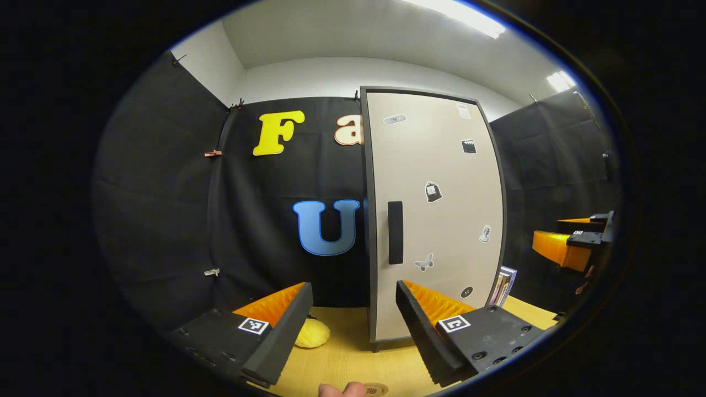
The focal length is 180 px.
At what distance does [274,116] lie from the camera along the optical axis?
2.935 feet

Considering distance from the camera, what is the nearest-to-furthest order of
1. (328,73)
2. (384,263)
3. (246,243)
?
(384,263) → (246,243) → (328,73)

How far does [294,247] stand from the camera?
813 millimetres

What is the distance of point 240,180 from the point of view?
80.4 centimetres

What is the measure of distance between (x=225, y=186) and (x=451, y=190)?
3.349 ft

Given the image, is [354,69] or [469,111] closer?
[469,111]

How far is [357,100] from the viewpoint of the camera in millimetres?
968

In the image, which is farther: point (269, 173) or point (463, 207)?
point (269, 173)

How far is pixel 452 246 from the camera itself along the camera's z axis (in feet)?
1.194

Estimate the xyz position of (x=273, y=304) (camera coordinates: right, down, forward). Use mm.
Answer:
(-57, 87, 99)

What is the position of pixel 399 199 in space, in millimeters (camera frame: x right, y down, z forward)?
(106, 1, 377)

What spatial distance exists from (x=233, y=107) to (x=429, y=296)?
1.427m

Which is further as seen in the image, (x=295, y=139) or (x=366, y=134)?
(x=295, y=139)

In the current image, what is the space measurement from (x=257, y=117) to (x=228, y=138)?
0.234 meters

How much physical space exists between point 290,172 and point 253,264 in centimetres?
59.2

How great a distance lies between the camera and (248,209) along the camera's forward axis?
2.592 ft

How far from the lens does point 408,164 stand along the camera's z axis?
1.260 feet

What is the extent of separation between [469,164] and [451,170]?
0.213 ft

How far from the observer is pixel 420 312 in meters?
0.087

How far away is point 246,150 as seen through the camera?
842mm

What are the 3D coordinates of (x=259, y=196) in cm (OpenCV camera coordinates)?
(-47.4, -2.1, 82.3)

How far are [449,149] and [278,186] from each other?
0.776m

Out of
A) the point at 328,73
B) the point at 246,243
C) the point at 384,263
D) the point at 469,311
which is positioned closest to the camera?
the point at 469,311
